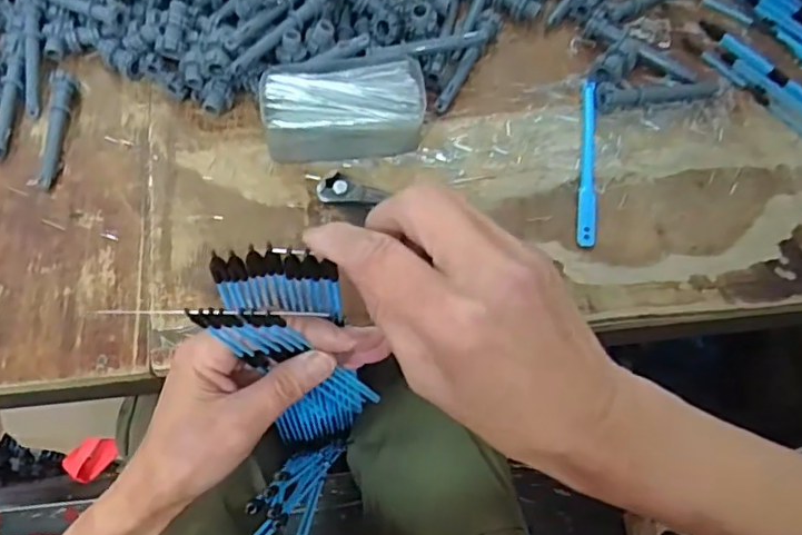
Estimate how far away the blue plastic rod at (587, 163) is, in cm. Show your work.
Opposite edges: (591, 79), (585, 248)
Real span ≈ 12.7 cm
Apparent span = √((591 − 585)² + (248 − 79)²) = 169 px
Focal length ≈ 630 px
Distance from the camera = focal length × real span / apparent span = 630 × 12.7 / 169 = 47.3 cm
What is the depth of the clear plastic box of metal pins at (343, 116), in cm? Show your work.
Opposite edges: (261, 122), (426, 103)
Real span ≈ 12.2 cm
Apparent span = √((426 − 261)² + (122 − 103)²) = 166 px
Distance from the camera = focal length × real span / apparent span = 630 × 12.2 / 166 = 46.3 cm
